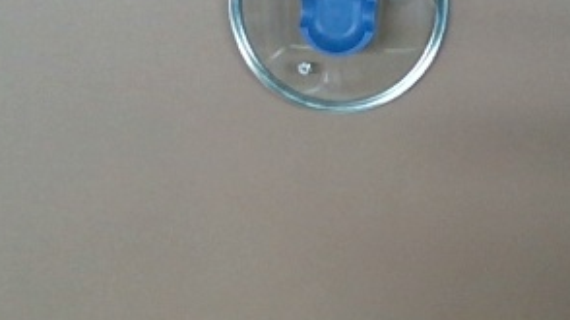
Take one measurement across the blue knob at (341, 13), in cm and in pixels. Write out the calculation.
Actual span ≈ 5.3 cm
Opposite edges: (301, 13), (375, 13)
Span in the image = 375 − 301 = 74 px
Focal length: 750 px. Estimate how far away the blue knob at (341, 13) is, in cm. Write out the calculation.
Distance = focal length × actual span ÷ span in the image = 750 × 5.3 ÷ 74 = 53.7 cm
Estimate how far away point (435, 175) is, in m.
0.64
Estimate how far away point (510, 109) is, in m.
0.63
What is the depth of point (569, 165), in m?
0.64
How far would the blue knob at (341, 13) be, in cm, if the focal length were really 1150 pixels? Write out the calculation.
Distance = focal length × actual span ÷ span in the image = 1150 × 5.3 ÷ 74 = 82.4 cm
